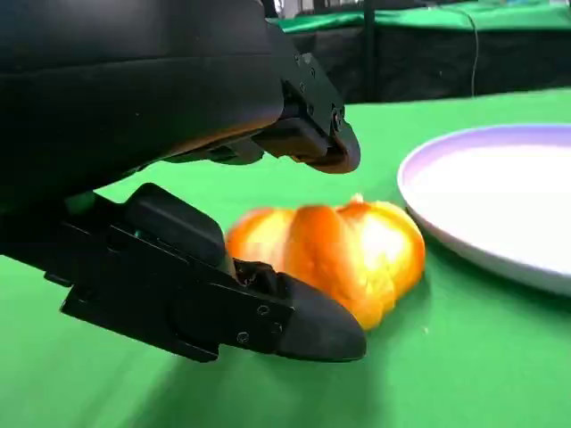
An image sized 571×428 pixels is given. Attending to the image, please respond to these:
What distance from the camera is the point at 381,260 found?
147mm

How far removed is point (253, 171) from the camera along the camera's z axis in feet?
1.144

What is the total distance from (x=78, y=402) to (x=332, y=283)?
4.54 inches

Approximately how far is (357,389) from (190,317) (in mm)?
81

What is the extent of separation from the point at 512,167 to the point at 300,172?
0.570ft

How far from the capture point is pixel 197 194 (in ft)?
1.035

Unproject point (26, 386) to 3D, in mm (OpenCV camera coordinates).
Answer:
(-116, 75, 152)

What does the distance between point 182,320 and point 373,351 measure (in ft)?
0.305

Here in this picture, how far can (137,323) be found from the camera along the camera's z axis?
81mm

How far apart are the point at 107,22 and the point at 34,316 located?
199 mm

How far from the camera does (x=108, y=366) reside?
15.7 cm

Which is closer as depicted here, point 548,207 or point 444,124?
point 548,207

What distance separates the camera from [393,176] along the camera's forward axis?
0.300 metres

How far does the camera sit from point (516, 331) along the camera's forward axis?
14.6 cm

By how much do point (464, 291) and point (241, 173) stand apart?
0.780 ft

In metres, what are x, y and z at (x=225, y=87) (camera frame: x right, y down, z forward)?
(-0.013, -0.026, 0.072)

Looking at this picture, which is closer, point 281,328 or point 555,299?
point 281,328

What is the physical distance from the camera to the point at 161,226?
8.3 cm

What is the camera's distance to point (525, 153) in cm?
27.7

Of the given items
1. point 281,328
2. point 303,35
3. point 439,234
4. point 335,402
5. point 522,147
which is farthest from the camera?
point 303,35

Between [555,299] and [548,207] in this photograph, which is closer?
[555,299]

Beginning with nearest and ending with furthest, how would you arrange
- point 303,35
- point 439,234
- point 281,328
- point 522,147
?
point 281,328 → point 439,234 → point 522,147 → point 303,35

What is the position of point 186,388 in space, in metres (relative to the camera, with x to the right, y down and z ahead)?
(-0.042, 0.071, 0.142)
